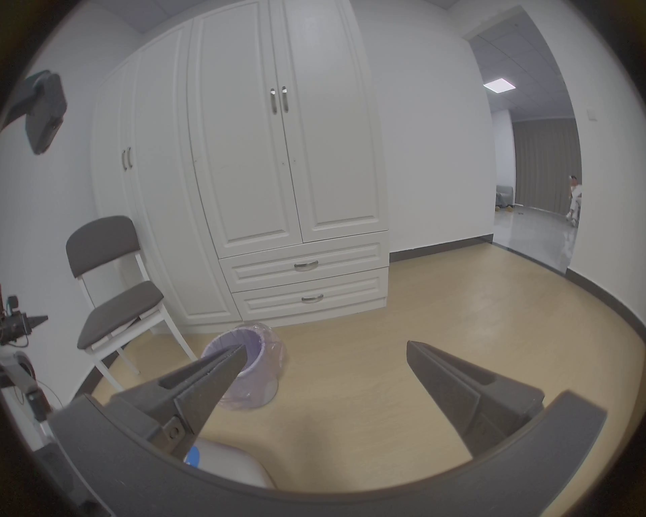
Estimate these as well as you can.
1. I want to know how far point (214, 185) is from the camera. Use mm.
610mm
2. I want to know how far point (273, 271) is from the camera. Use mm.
777mm
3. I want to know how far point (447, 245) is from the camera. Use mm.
1495mm
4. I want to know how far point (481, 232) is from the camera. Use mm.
1478mm
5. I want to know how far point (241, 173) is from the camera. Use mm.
612mm
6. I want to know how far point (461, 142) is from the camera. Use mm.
1099mm
